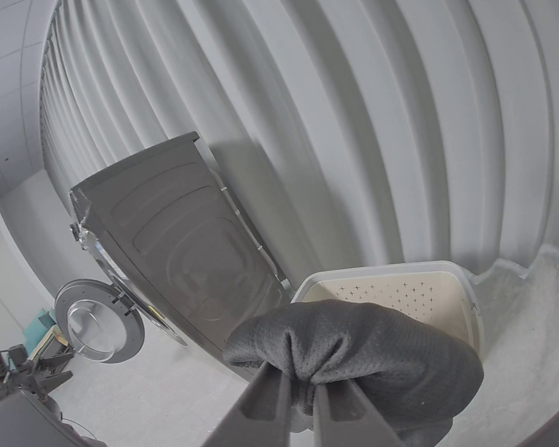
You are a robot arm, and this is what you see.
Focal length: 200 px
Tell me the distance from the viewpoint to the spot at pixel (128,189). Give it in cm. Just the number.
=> 42.5
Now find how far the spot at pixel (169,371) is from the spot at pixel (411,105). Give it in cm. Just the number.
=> 153.8
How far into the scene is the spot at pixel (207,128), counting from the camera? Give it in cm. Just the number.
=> 68.9
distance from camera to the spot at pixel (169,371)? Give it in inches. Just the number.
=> 34.8
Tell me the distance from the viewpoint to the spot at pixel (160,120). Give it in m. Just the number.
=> 0.767
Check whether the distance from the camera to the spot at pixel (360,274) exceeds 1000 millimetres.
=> no
